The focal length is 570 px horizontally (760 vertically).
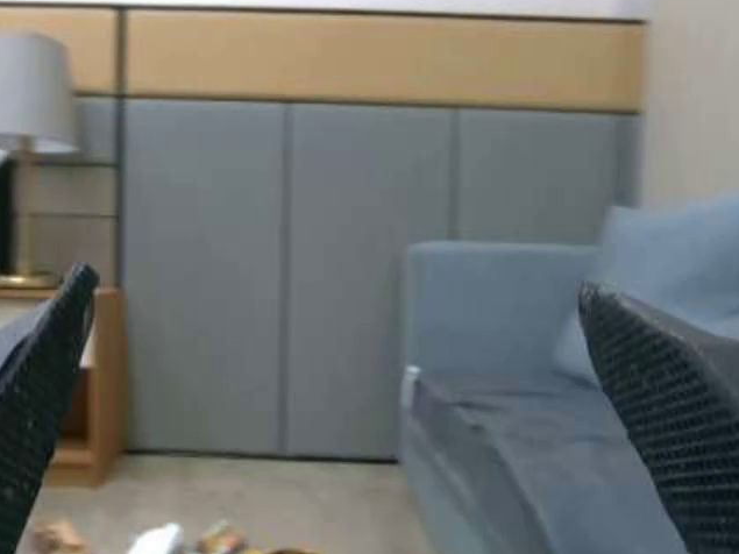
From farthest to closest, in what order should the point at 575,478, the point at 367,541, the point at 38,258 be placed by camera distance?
1. the point at 38,258
2. the point at 367,541
3. the point at 575,478

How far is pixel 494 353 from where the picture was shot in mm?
1769

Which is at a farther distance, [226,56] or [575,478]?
[226,56]

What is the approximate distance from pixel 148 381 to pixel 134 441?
6.59 inches

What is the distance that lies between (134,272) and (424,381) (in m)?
1.05

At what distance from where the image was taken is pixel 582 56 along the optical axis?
80.10 inches

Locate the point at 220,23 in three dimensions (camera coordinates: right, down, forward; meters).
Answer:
(-0.501, -0.634, 1.869)

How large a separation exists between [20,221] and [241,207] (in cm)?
69.7

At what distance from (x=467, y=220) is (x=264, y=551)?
1094mm

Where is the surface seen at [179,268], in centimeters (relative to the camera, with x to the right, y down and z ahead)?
(-64.6, -2.3, 186.6)

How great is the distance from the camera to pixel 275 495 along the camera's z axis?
1621 millimetres

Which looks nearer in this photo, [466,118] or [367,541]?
[367,541]

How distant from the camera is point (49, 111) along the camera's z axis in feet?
5.23

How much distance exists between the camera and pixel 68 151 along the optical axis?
1.75 m

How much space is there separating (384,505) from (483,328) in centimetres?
50.1

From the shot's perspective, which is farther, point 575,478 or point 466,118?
point 466,118

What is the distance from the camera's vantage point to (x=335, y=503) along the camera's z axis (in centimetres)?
160.2

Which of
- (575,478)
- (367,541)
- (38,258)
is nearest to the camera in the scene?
(575,478)

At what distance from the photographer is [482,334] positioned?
1.77 m

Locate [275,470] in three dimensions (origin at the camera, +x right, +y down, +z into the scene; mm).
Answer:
(-310, 475, 1812)

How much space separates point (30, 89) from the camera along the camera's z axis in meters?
1.55

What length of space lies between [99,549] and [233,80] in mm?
1180

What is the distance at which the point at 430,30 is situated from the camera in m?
1.96
